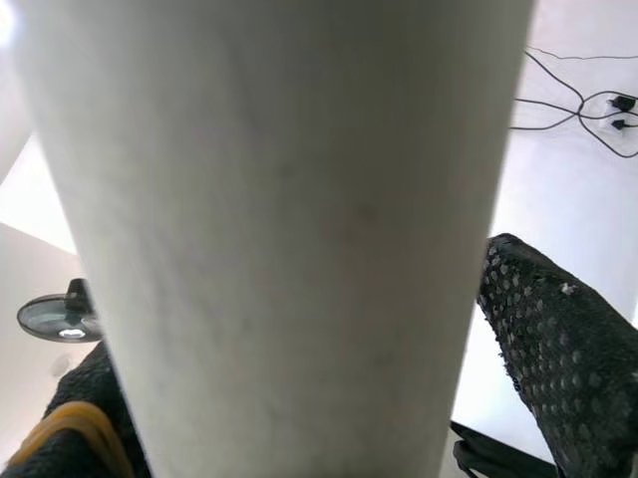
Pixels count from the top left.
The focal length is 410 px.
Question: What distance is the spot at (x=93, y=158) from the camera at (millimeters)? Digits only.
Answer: 43

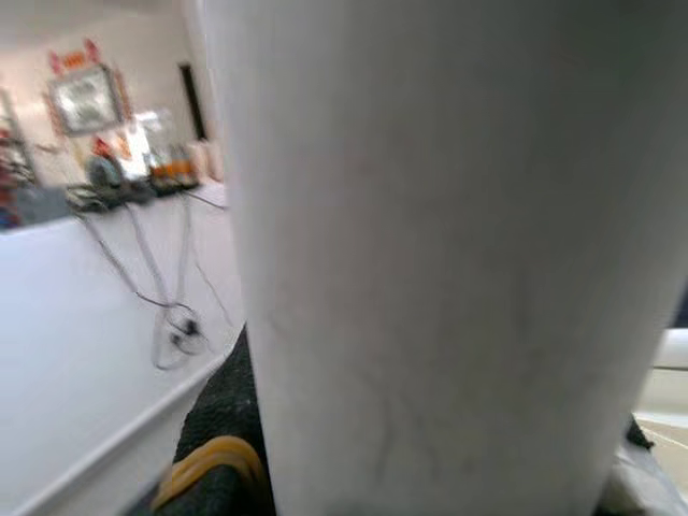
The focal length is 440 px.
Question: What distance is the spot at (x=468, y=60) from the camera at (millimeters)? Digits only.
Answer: 41

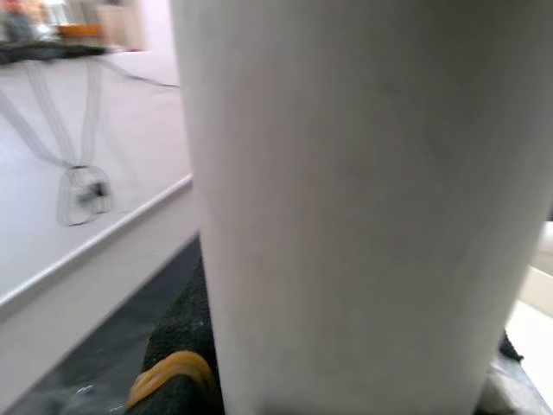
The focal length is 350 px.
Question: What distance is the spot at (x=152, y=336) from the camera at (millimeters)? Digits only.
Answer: 66

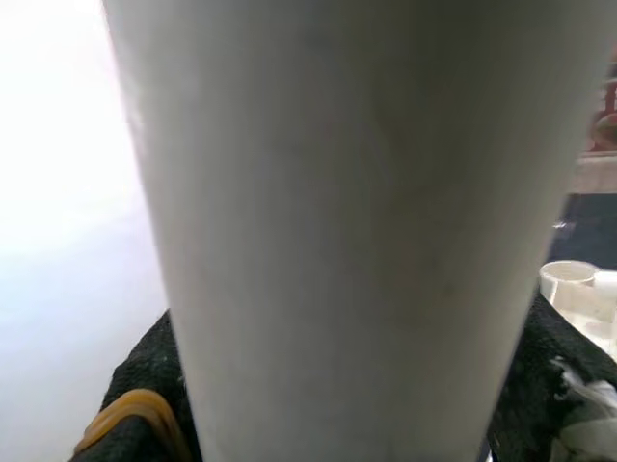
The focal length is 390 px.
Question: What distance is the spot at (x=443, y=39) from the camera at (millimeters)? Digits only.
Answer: 37

